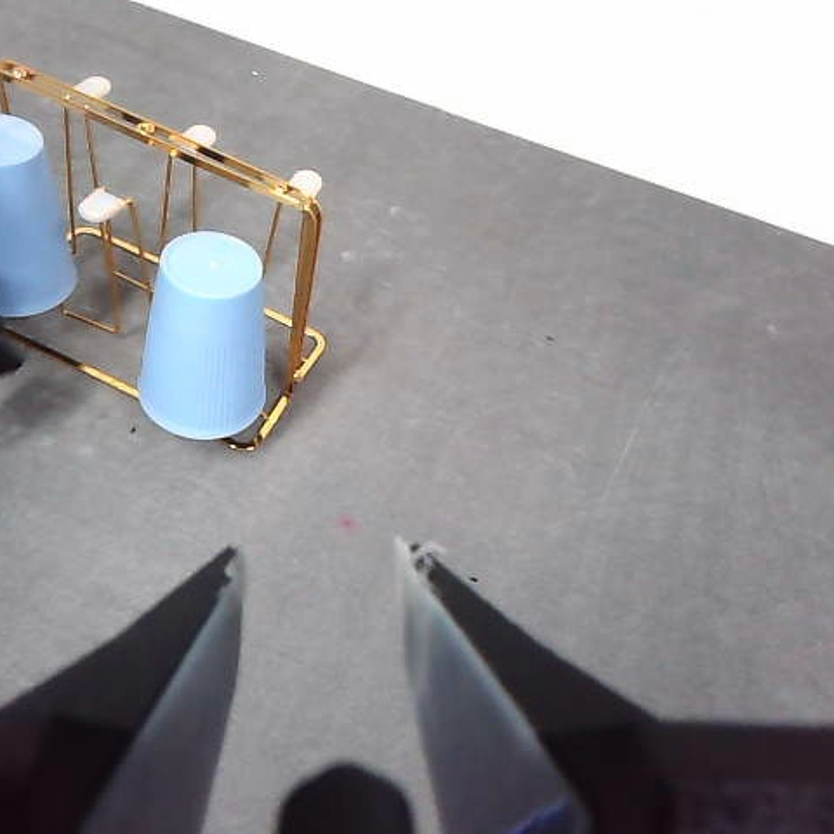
1. If the gripper moved sideways into the pale blue ribbed plastic cup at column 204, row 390, which side of the gripper, right or left, would trail behind the contact, as the camera sees it?
[A] right
[B] left
A
2. To centre the pale blue ribbed plastic cup by trimming the frame, which side should I trim, left or right?
[A] right
[B] left
A
